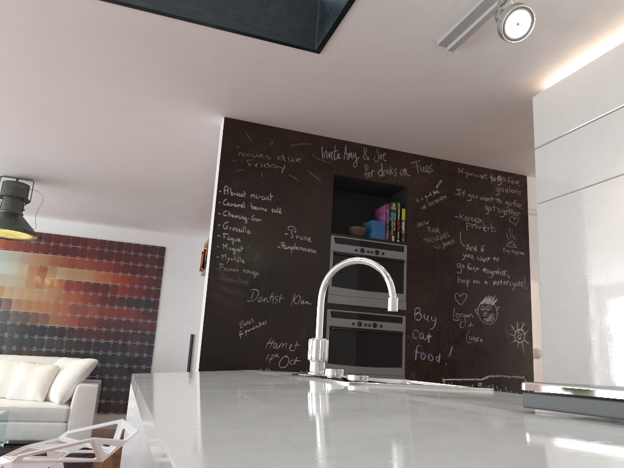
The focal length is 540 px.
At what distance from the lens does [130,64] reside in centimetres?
302

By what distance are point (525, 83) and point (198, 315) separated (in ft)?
17.6

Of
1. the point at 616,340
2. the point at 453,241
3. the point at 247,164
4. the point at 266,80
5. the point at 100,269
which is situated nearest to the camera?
the point at 616,340

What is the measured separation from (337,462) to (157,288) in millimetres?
6995

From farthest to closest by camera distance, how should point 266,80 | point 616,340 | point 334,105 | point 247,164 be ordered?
point 247,164 > point 334,105 > point 266,80 > point 616,340

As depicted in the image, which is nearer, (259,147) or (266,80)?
(266,80)

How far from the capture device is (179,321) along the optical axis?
23.3ft

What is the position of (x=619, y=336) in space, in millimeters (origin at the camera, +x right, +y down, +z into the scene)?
(1291, 431, 2269)

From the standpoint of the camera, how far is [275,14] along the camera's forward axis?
2.72m

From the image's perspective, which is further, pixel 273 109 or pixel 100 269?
pixel 100 269

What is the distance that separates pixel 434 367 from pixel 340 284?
0.89 m

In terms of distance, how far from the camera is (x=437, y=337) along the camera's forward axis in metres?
3.81

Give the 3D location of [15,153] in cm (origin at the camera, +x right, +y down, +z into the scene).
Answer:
(-250, -67, 455)

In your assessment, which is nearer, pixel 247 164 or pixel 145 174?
pixel 247 164

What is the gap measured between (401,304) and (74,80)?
2541mm

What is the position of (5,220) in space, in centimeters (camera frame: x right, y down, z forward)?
(-278, -12, 491)

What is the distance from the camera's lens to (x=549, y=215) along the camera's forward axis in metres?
2.74

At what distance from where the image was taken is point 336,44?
8.89 feet

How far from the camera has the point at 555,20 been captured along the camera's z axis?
243cm

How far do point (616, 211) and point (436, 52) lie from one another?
1.14 meters

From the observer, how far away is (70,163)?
4.71 metres

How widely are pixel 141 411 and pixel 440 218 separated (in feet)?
10.8

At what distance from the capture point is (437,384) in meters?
1.76
